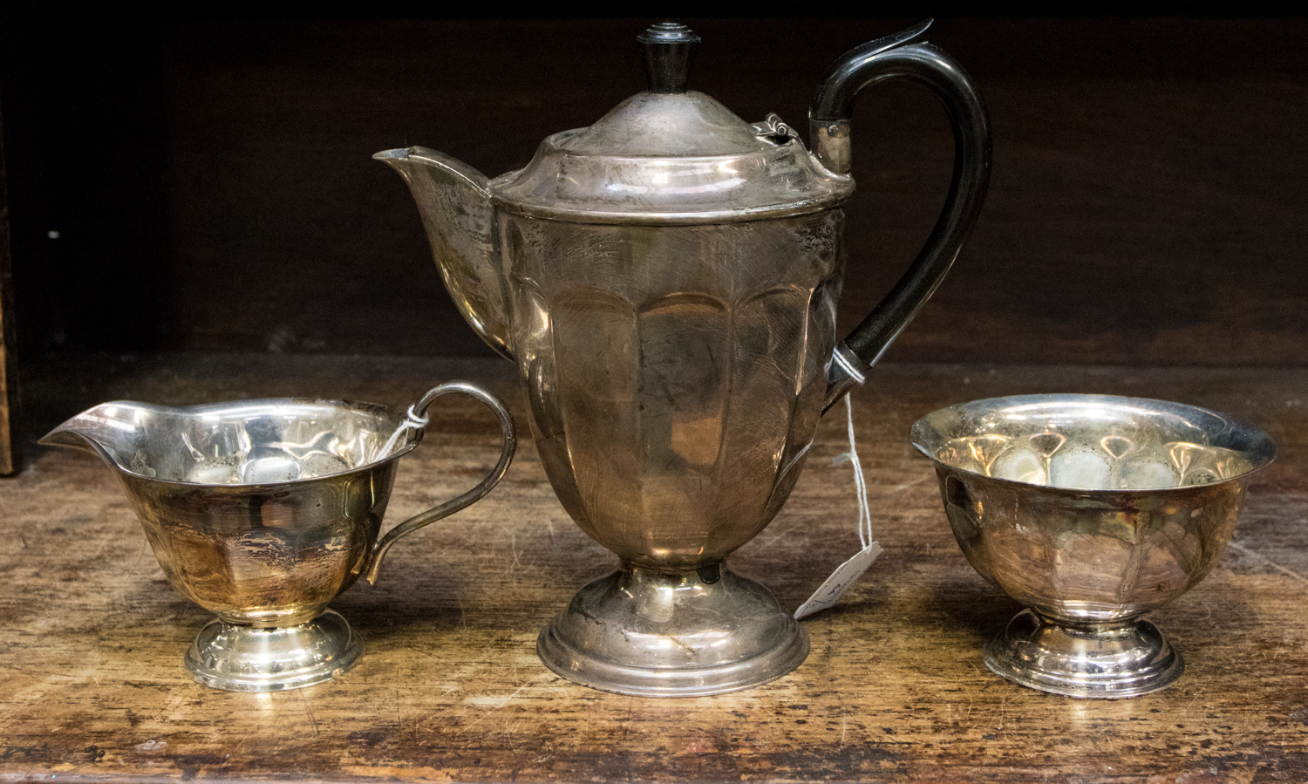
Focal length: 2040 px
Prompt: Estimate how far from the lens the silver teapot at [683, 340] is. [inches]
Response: 24.5 in from the camera.

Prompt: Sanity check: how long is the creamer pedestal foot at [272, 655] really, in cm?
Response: Around 5.7 cm long.

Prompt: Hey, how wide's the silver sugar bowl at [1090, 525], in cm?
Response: 9.8 cm, roughly.

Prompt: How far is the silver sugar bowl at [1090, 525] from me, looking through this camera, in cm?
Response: It's 62.6 cm away.

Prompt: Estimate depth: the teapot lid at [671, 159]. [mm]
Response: Approximately 617 mm.

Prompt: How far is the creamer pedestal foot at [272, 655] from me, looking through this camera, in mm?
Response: Depth: 658 mm.

